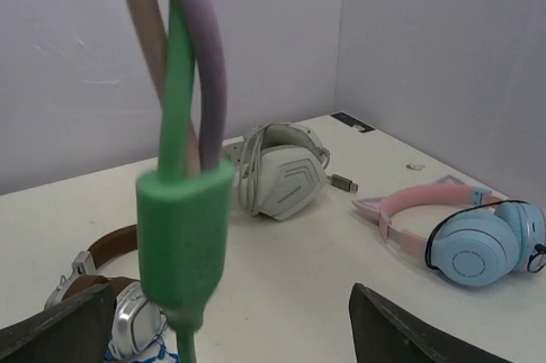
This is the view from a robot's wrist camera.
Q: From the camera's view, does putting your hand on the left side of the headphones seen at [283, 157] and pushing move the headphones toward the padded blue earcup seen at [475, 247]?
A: yes
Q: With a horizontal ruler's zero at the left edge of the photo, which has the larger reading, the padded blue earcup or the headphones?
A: the padded blue earcup
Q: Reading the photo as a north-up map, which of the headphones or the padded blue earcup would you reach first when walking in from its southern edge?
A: the padded blue earcup
